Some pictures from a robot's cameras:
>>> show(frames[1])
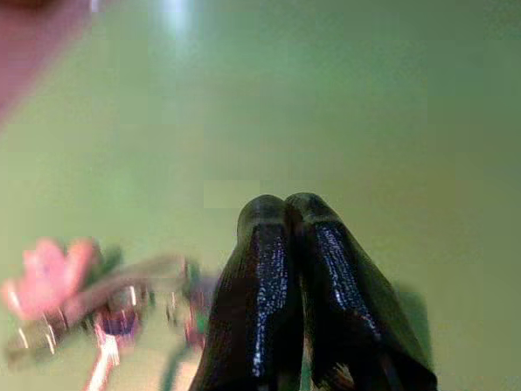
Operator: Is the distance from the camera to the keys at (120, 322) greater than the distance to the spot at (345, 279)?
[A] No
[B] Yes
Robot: B
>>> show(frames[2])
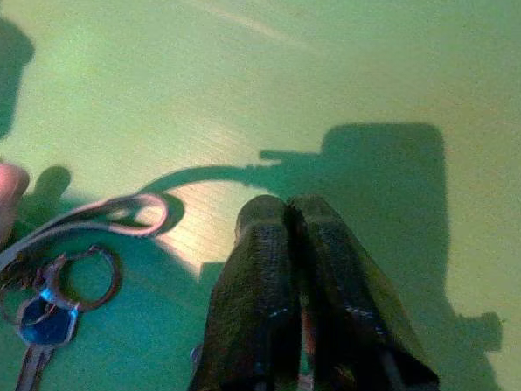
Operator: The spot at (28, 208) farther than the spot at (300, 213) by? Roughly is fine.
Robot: 4 centimeters
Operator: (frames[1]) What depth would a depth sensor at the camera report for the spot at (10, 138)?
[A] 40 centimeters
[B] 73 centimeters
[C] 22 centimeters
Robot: C
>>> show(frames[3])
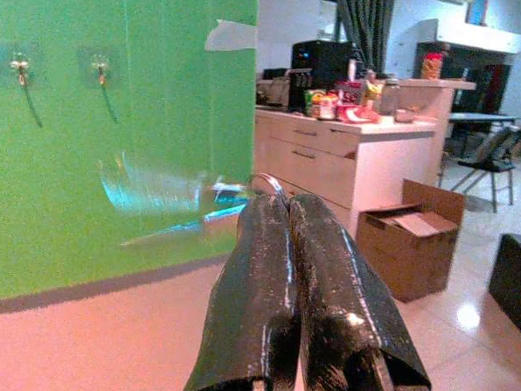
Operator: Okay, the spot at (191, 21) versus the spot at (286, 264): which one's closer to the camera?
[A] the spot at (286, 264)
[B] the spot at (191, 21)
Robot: A
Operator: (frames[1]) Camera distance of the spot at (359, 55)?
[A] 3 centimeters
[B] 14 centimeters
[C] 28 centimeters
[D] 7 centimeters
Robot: C
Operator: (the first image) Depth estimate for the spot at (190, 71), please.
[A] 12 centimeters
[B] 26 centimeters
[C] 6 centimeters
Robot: B
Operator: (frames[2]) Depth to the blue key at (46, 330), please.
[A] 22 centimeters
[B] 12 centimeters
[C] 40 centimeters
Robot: B
